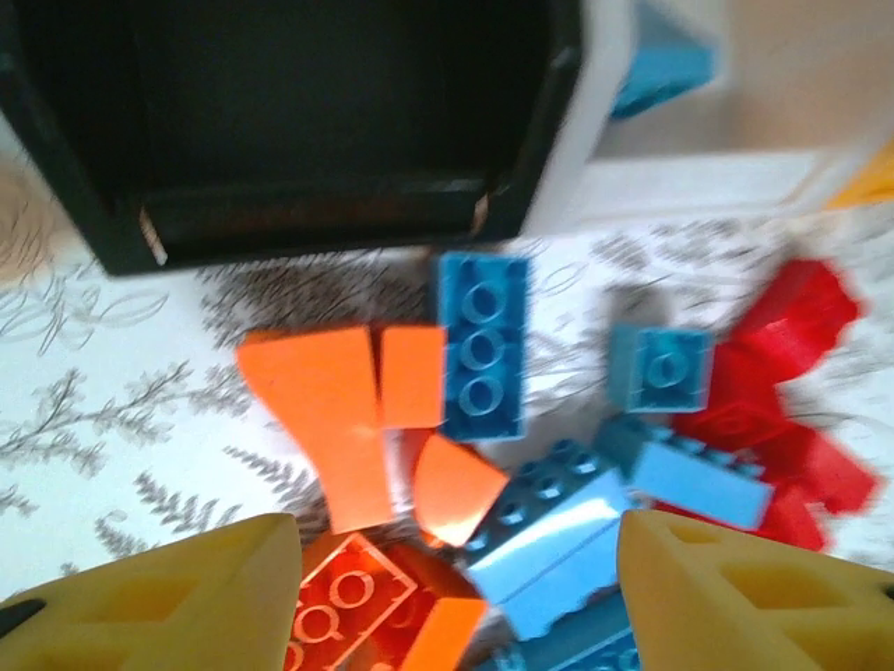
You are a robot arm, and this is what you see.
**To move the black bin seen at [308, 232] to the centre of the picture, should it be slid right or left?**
right

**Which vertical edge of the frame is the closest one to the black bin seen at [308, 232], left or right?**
left

